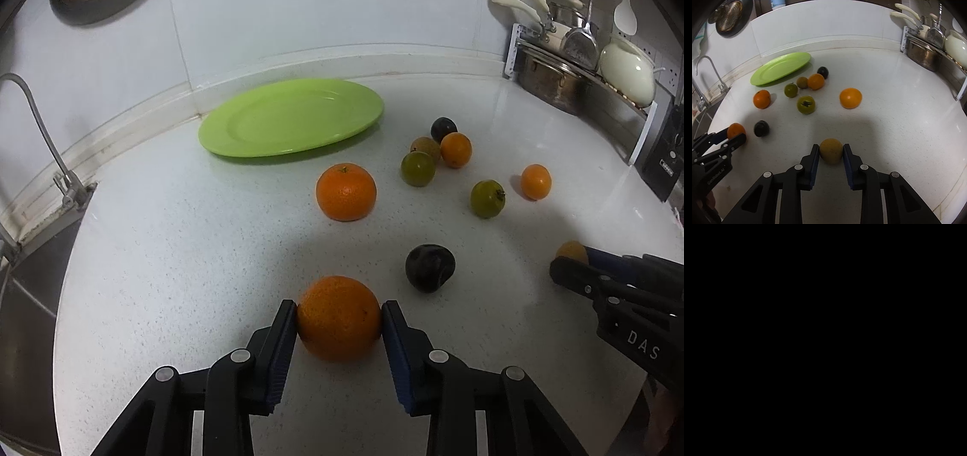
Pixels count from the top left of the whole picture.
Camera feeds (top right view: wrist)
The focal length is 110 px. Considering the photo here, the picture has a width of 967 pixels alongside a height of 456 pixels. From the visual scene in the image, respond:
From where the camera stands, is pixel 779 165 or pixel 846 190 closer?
pixel 846 190

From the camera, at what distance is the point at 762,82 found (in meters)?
0.227

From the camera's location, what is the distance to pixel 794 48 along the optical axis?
350 millimetres

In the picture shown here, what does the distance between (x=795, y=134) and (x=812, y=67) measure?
0.211 m

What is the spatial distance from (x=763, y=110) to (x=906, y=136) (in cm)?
26.3

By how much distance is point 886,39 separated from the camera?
1.200 feet

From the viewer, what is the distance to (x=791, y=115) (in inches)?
6.75

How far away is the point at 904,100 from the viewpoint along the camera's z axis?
0.176 m

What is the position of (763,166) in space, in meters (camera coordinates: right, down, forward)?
(-0.097, 0.068, 0.118)

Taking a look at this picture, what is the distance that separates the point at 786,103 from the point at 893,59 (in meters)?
0.402

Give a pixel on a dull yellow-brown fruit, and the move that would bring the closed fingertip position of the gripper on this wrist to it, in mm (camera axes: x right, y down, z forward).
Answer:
[831,152], offset (-1, -3, -29)

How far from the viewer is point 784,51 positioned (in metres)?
0.350

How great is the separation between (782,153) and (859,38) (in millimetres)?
505

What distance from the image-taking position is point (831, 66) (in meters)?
0.271

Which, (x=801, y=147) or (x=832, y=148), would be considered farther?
(x=801, y=147)

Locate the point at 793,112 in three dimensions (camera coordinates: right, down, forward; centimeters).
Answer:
(-6.6, -1.1, 17.5)

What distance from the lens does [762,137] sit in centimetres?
14.6

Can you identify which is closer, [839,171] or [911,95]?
[839,171]
